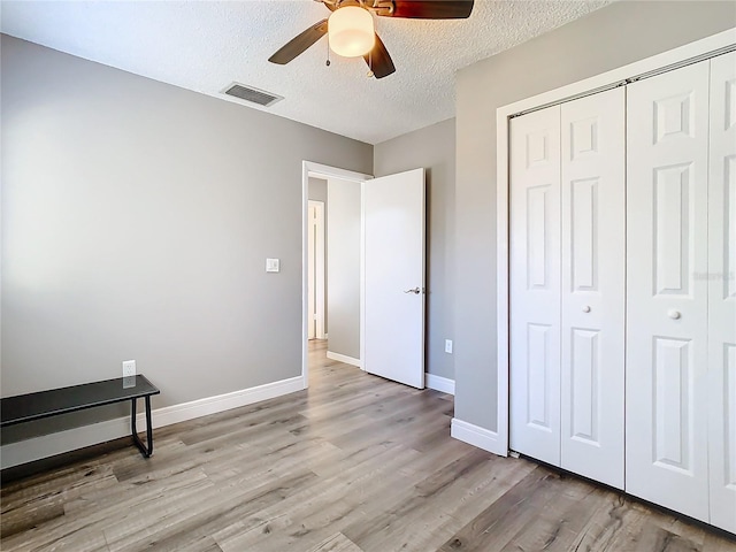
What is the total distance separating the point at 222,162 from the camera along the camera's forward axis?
2965 millimetres

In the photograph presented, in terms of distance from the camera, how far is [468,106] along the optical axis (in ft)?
8.01

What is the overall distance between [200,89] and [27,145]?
116 centimetres

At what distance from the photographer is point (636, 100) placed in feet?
5.86

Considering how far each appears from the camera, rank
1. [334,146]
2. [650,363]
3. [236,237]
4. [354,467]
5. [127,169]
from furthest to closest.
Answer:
1. [334,146]
2. [236,237]
3. [127,169]
4. [354,467]
5. [650,363]

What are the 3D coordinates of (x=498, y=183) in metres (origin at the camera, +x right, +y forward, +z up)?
(0.81, 2.28, 0.58)

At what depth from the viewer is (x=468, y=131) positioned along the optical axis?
2.44 meters

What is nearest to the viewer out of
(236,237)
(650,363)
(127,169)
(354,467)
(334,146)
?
(650,363)

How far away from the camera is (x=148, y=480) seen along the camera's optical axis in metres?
2.01

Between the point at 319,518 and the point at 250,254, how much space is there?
2088 mm

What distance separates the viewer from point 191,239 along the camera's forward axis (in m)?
2.81

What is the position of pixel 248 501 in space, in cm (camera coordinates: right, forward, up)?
(-59, 183, -113)

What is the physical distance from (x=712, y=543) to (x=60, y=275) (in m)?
3.62

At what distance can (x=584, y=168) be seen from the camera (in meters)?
1.96

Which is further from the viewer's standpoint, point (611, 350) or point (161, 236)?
point (161, 236)

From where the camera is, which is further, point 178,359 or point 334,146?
point 334,146

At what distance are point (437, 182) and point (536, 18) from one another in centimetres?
164

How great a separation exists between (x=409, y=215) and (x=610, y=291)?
2.01m

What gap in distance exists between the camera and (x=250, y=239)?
123 inches

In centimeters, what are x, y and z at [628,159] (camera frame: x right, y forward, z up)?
(129, 181, 58)

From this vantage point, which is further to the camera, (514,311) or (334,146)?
(334,146)

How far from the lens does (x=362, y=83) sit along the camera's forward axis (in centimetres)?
268

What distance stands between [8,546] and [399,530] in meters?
1.64
